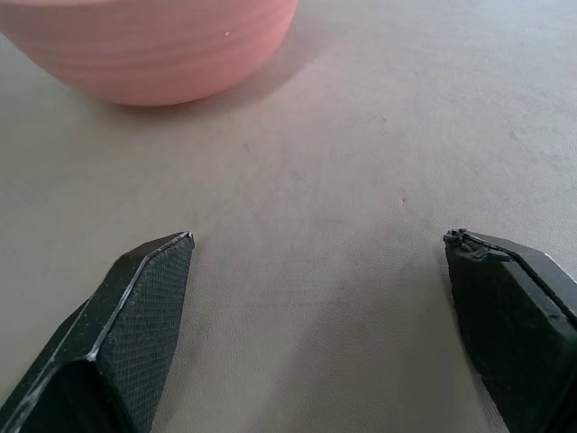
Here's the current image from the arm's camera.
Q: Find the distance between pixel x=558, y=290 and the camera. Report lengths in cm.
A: roughly 6.2 cm
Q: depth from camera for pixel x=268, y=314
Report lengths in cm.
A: roughly 9.3 cm
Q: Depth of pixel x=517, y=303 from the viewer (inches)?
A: roughly 2.6 in
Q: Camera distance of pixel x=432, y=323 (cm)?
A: roughly 9.0 cm
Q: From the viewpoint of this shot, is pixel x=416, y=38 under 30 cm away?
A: yep
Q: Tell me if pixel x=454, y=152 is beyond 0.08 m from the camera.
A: yep
